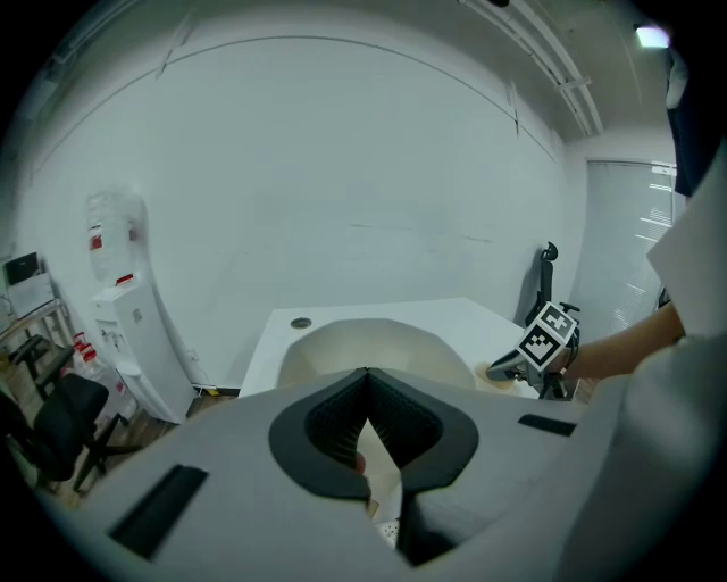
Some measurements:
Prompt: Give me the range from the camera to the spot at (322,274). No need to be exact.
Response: approx. 87 centimeters

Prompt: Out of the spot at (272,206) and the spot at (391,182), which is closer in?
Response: the spot at (272,206)

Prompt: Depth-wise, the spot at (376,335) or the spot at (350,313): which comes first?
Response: the spot at (376,335)

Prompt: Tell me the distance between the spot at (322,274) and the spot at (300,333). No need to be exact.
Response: approx. 43 centimeters

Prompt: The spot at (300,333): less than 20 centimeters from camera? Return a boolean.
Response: false

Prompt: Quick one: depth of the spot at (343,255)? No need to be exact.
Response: approx. 87 centimeters

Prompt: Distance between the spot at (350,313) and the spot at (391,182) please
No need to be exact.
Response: approx. 72 centimeters

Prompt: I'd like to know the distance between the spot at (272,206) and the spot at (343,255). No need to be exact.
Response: approx. 43 centimeters

